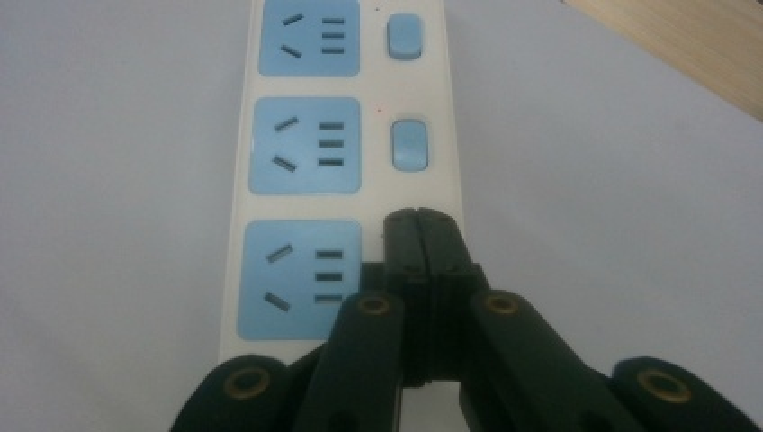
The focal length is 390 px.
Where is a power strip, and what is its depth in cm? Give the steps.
Pixel: (348, 170)
Endpoints: (237, 173), (460, 188)
Apparent size = sqrt((460 - 237)**2 + (188 - 173)**2) = 224 px
Actual size ~ 7.0 cm
Distance from the camera = focal length * actual size / apparent size = 390 * 7.0 / 224 = 12.2 cm
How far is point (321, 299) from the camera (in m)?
0.112
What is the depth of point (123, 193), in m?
0.148
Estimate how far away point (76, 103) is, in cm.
15.9
